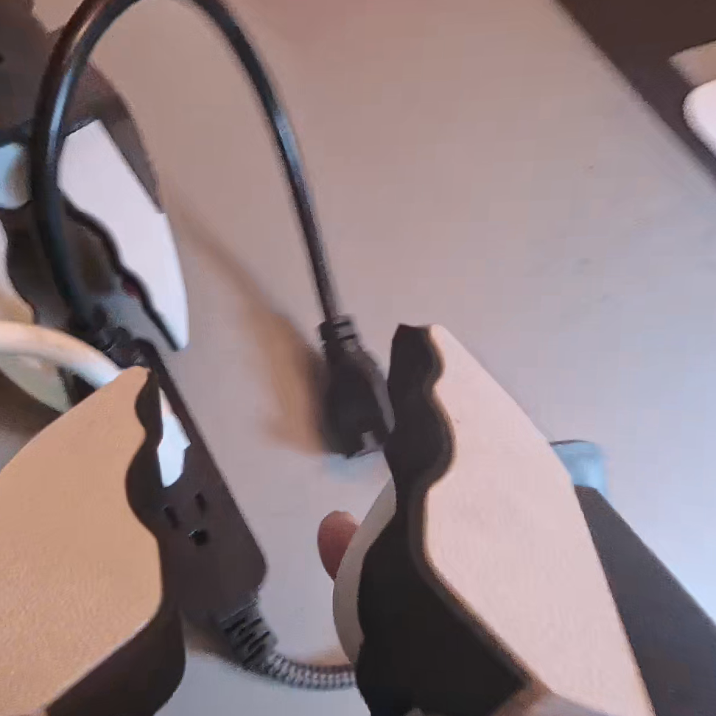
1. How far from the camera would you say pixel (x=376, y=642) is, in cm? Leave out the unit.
15.2
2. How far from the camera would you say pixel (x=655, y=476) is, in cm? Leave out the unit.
29.0
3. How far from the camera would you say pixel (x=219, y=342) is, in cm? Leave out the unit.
28.3
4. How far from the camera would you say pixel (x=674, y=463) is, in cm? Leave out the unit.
29.5
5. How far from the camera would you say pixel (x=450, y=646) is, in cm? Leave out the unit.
6.9
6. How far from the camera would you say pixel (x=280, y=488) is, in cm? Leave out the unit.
25.5
